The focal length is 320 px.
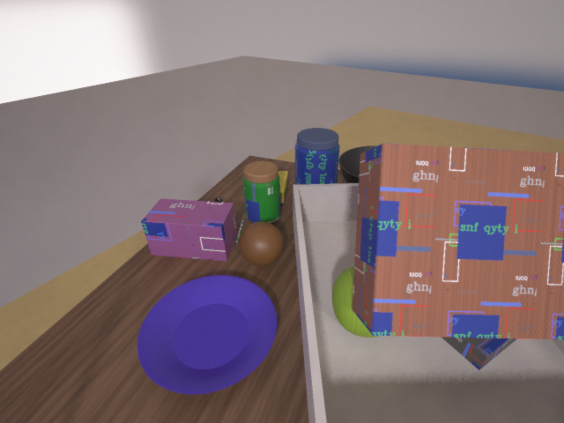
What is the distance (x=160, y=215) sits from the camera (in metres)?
0.488

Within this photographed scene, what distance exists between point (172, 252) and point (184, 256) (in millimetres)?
20

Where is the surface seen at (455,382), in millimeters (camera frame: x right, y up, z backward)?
(182, -179, -336)

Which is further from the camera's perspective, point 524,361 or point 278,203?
point 278,203

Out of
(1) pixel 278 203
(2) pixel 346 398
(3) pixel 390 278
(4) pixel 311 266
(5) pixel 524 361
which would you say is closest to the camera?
(3) pixel 390 278

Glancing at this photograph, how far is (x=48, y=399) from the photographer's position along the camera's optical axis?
331mm

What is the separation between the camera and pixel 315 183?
21.98 inches

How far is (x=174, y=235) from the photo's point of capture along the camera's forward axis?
0.484 meters

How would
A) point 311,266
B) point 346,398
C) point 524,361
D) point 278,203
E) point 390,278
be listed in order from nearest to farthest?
point 390,278, point 346,398, point 524,361, point 311,266, point 278,203

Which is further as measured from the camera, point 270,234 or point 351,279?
point 270,234

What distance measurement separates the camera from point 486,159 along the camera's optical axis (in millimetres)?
273

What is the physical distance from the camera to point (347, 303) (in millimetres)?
346

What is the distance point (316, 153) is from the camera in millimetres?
528

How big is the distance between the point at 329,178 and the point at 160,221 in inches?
11.20

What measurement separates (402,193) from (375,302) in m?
0.095

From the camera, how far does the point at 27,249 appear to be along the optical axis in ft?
4.801

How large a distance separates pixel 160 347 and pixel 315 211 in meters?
0.321

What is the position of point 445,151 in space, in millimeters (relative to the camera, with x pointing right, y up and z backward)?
(138, 51, -271)

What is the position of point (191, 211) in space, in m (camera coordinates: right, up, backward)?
(-0.140, 0.001, -0.496)

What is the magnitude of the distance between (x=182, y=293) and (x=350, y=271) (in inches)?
8.73

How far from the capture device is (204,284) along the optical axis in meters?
0.437

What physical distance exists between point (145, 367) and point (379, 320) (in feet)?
0.805
